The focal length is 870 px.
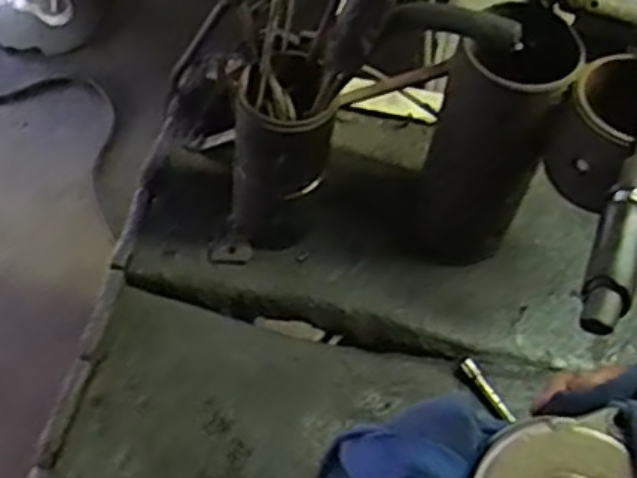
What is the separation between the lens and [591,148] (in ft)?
2.096

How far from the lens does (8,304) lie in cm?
182.6

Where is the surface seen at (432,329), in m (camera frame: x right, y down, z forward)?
(0.103, 0.083, 0.798)

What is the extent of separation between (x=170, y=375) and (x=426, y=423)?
0.403 metres

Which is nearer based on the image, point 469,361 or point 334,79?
point 334,79

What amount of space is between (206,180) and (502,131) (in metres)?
0.303

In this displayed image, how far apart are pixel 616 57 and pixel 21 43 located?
1.988 m

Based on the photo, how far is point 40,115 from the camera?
214.3 cm

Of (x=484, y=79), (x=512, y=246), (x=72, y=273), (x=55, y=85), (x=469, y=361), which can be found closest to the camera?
(x=484, y=79)

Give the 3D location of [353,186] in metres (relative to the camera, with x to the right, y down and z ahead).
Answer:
(0.033, -0.050, 0.848)

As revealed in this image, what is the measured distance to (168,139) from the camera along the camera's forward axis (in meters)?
0.896

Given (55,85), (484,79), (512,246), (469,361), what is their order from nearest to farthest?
(484,79) → (469,361) → (512,246) → (55,85)

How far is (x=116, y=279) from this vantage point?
2.607ft

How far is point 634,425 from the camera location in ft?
1.178

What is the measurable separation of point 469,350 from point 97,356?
1.080ft

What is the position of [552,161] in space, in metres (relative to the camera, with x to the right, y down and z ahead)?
(0.176, -0.058, 0.669)

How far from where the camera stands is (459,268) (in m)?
0.834

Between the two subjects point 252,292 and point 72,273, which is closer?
point 252,292

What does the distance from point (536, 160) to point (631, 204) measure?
15.2cm

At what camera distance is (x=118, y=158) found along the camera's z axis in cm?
206.4

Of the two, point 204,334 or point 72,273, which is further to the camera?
point 72,273

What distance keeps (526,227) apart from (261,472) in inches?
13.62

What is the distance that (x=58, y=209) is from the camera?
6.429 feet
